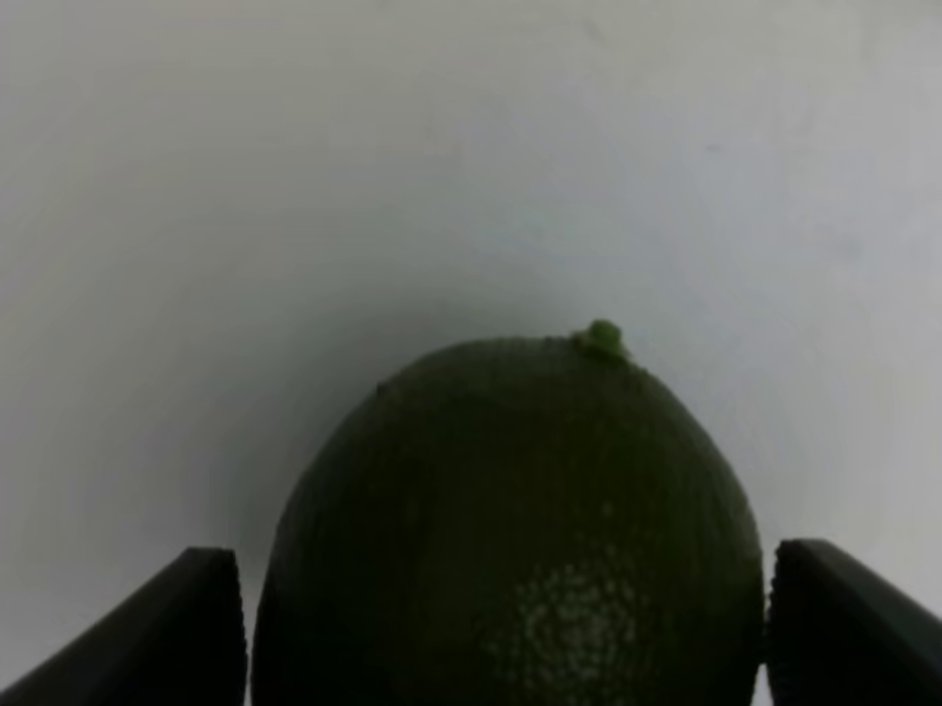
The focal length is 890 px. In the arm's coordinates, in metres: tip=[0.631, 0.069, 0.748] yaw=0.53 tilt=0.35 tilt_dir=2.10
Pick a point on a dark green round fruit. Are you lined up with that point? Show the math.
Dark green round fruit: pixel (508, 528)
Spot straight below the gripper: (503, 575)
Offset right in the image ≈ -0.001 m
Offset up in the image ≈ 0.014 m
Image right, in the arm's axes = (cos(yaw), sin(yaw)) = (cos(0.53), sin(0.53)) = (0.863, 0.506)
Image up, in the arm's axes = (-sin(yaw), cos(yaw)) = (-0.506, 0.863)
Move = offset right * image right + offset up * image up = -0.001 * (0.863, 0.506) + 0.014 * (-0.506, 0.863) = (-0.008, 0.012) m
New position = tip + move = (0.631, 0.069) + (-0.008, 0.012) = (0.623, 0.081) m
Length of the move = sqrt((-0.008)^2 + 0.012^2) = 0.014 m
Lined up (within 0.02 m)? 0.014 < 0.02, so yes
